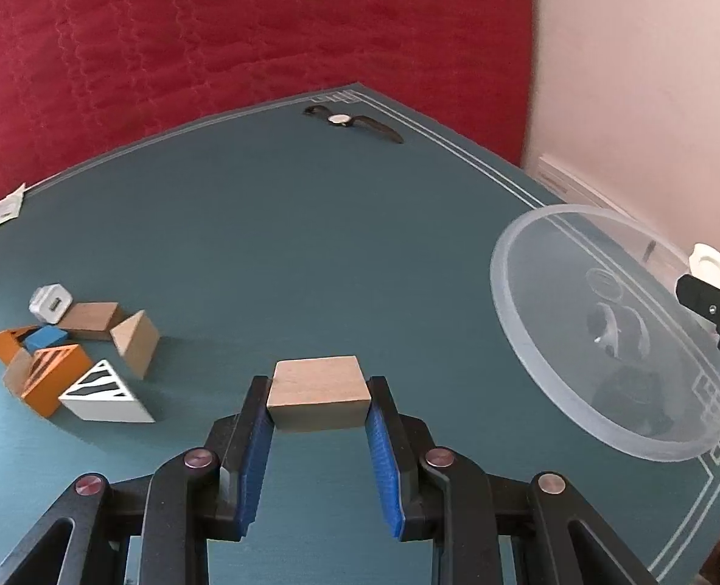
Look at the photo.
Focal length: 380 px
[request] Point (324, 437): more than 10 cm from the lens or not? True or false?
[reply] true
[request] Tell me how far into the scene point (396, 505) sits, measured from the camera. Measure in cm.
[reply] 7.0 cm
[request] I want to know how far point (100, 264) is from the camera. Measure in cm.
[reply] 29.3 cm
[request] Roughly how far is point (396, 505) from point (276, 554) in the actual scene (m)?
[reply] 0.120 m
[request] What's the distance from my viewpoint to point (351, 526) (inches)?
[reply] 6.2 in
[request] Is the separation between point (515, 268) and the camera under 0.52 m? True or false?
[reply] true
